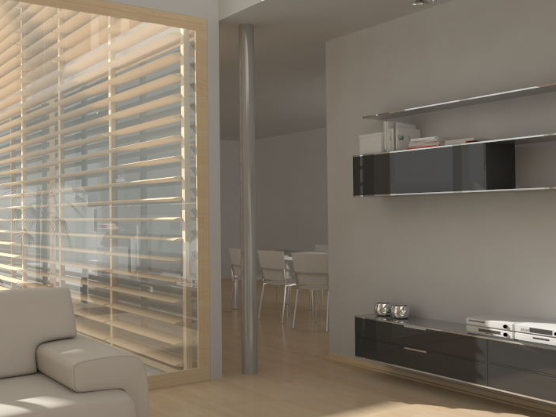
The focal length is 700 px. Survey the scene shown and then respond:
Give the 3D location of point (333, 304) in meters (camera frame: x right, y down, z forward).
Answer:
(0.47, 0.81, 5.88)

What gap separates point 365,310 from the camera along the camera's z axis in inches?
219

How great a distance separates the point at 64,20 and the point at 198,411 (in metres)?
2.68

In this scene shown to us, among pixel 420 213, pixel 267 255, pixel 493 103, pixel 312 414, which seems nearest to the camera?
pixel 312 414

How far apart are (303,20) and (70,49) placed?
177 centimetres

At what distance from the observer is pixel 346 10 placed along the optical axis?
5.05 meters

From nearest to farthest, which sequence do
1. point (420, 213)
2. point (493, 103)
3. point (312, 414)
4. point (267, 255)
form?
point (312, 414)
point (493, 103)
point (420, 213)
point (267, 255)

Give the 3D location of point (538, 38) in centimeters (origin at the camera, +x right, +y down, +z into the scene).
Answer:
(161, -105, 432)

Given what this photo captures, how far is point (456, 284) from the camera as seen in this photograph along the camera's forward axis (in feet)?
15.8

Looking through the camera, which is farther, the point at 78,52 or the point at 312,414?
the point at 78,52

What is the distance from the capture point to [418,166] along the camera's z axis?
471 cm

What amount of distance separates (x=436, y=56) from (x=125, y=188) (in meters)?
2.38

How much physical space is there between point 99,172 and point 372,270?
7.34 ft

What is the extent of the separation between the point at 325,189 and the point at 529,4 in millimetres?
7596

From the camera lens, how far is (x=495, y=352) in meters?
4.22

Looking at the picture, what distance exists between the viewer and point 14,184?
171 inches

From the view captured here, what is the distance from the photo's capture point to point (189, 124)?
511cm

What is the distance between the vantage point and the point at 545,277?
14.1ft

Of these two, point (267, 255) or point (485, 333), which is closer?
point (485, 333)

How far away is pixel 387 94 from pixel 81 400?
11.0 feet

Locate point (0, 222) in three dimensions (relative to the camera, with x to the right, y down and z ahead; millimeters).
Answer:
(-1730, 86, 4306)

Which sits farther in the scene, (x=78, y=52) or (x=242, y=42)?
(x=242, y=42)

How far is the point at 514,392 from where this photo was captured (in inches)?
162
